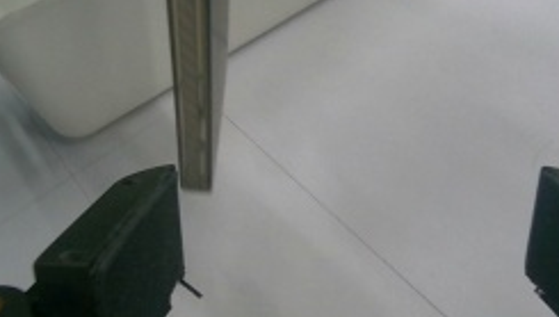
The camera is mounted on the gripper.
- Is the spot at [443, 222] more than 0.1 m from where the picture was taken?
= yes
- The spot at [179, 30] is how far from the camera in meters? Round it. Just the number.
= 0.15
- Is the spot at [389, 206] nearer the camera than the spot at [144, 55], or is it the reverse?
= spot at [389, 206]
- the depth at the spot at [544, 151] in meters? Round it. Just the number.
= 0.25
